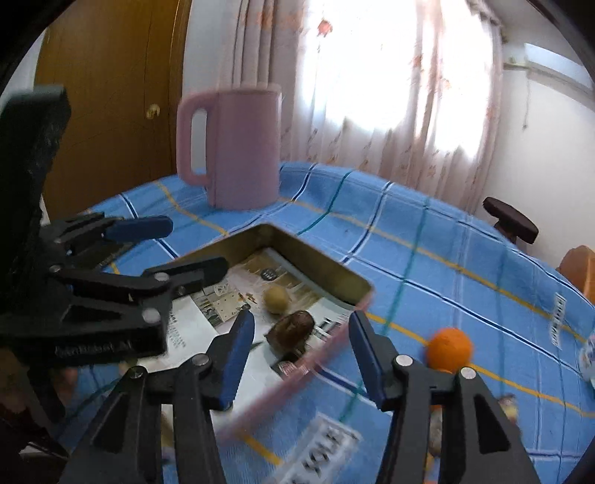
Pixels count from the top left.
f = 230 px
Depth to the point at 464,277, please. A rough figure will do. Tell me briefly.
About 27 cm.
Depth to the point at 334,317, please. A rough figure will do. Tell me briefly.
About 21 cm.
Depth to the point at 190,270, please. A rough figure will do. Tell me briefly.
About 11 cm.
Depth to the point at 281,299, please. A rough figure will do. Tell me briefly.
About 20 cm.
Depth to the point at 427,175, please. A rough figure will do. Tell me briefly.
About 137 cm.
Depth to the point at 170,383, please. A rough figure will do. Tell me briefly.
About 6 cm.
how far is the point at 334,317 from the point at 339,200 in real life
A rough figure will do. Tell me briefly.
~24 cm
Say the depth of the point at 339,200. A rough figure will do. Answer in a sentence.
The depth is 38 cm.
